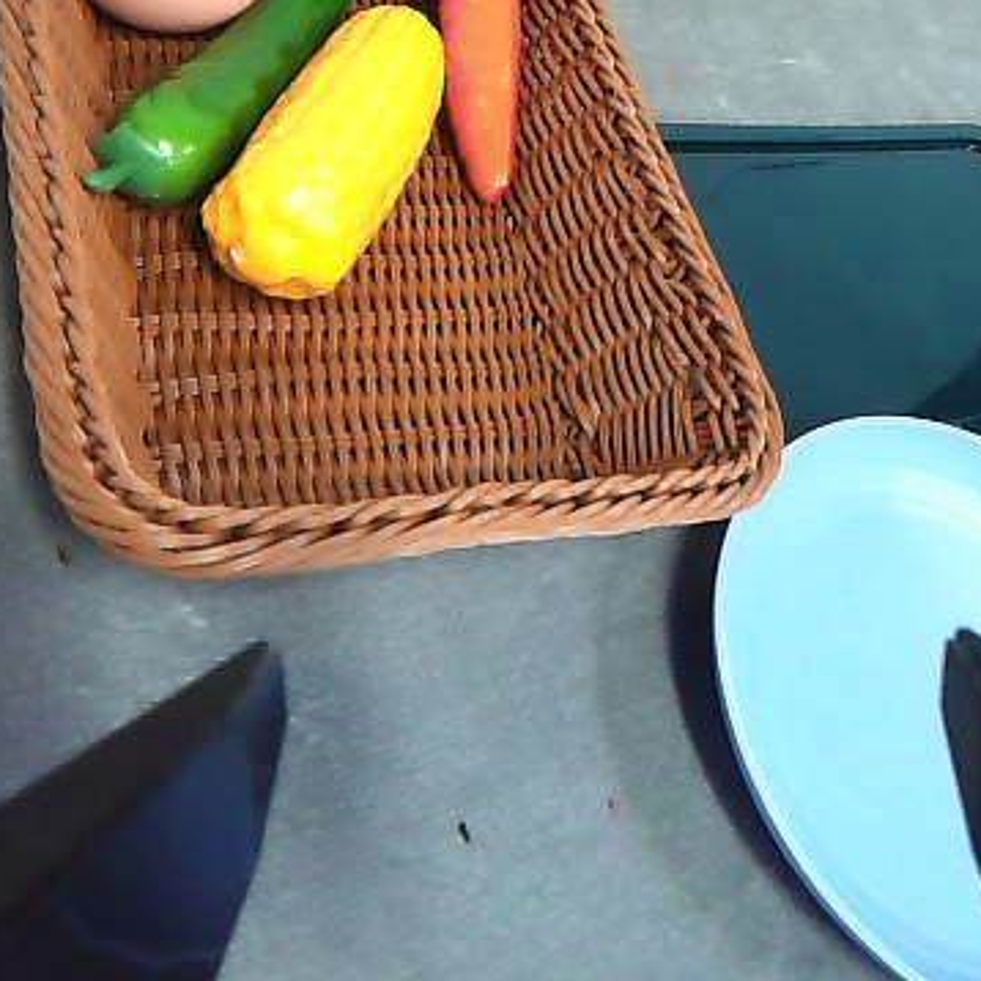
Compared with the fingertips, the green pepper sits off to the side by 0.117 m to the left.
Compared with the fingertips, the wicker basket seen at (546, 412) sits off to the side by 0.024 m to the left.
To be level with the wicker basket, the gripper must still advance 0.270 m.
In this image, the depth of the green pepper is roughly 0.389 m.
In the tool frame, the up-or-down offset from the tool line to the green pepper is 0.024 m up.
